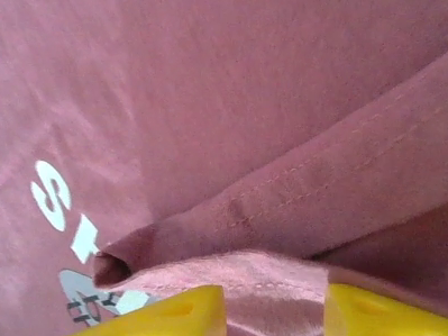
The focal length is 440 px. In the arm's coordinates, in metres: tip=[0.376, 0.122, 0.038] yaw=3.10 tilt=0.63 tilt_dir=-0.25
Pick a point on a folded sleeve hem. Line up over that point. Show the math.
Folded sleeve hem: at (362, 173)
Where the gripper would land: (301, 280)
Error right in the picture ~ 0.010 m
Error up in the picture ~ 0.027 m
Picture right, in the arm's axes = (cos(yaw), sin(yaw)) = (cos(3.10), sin(3.10)) = (-0.999, 0.042)
Picture up, in the arm's axes = (-sin(yaw), cos(yaw)) = (-0.042, -0.999)
Move = error right * picture right + error up * picture up = 0.010 * (-0.999, 0.042) + 0.027 * (-0.042, -0.999) = (-0.011, -0.027) m
Target = tip + move = (0.376, 0.122) + (-0.011, -0.027) = (0.365, 0.095) m
Length of the move = sqrt((-0.011)**2 + (-0.027)**2) = 0.029 m
Lined up before the move (within 0.02 m)? 0.029 >= 0.02, so no
